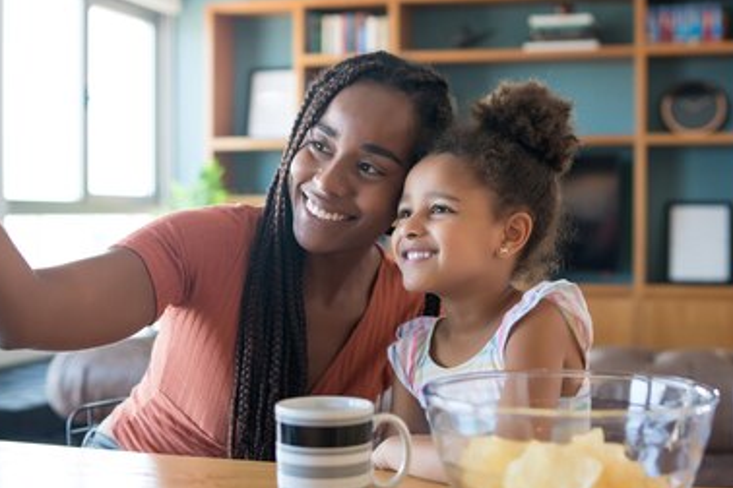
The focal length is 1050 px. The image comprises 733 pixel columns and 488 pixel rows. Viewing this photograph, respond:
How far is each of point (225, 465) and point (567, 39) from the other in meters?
4.88

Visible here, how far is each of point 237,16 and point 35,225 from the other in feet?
6.79

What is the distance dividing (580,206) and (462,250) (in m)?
4.46

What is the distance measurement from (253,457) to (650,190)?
481cm

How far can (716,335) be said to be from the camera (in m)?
5.44

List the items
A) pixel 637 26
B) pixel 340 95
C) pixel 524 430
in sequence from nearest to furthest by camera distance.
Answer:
pixel 524 430
pixel 340 95
pixel 637 26

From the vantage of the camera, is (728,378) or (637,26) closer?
(728,378)

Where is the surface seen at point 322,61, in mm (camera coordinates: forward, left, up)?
(5905, 244, 1029)

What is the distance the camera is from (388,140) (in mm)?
1574

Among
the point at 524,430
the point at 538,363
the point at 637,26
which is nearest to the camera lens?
the point at 524,430

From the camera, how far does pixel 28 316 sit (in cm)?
118

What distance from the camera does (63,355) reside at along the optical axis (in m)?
2.88

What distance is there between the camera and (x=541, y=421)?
80 centimetres

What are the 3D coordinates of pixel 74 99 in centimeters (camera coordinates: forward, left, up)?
(540, 149, 74)

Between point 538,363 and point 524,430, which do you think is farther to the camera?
point 538,363

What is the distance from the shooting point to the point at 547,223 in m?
1.63

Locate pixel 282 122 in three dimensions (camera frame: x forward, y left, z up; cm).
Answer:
(630, 50, 72)

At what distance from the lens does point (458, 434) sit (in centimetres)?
84

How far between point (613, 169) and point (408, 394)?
4524mm

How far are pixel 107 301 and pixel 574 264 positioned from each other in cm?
476

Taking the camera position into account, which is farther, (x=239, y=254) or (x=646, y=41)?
(x=646, y=41)

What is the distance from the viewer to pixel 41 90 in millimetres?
5136

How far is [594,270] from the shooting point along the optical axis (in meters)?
5.83
